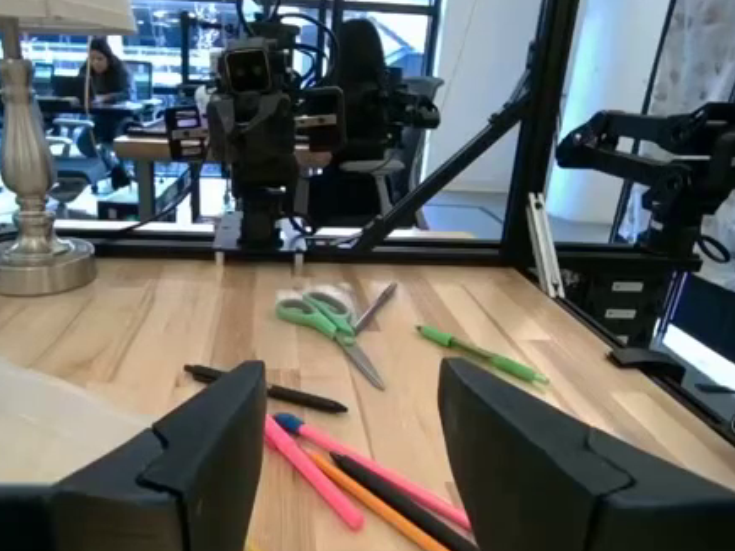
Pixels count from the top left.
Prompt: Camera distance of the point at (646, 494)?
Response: The point at (646, 494) sits about 6.0 cm away.

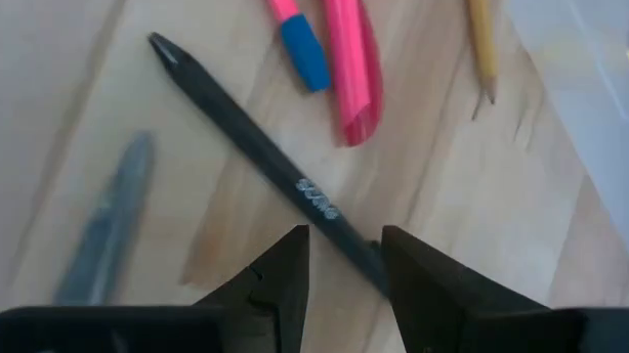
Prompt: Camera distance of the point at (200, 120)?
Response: The point at (200, 120) sits about 11.0 cm away.

